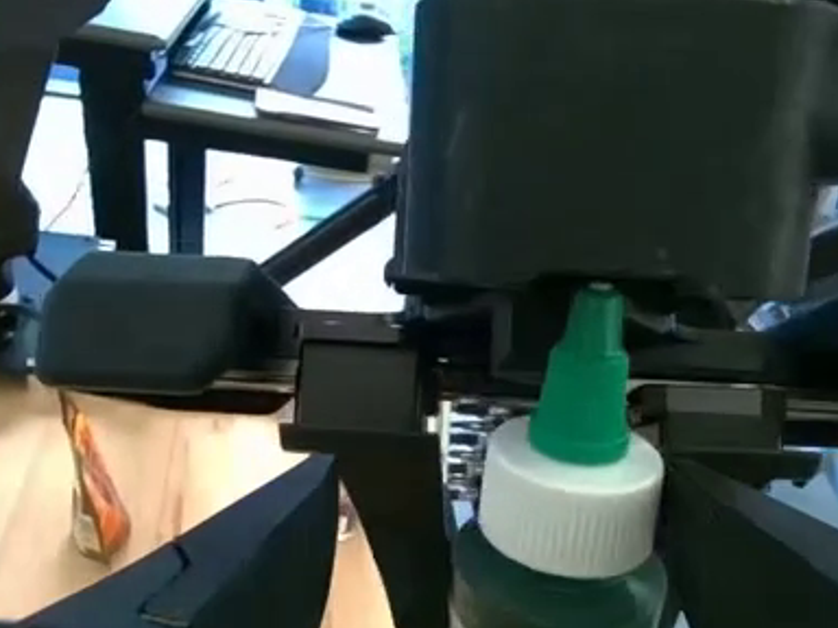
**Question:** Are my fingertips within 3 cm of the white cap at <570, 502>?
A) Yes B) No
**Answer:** A

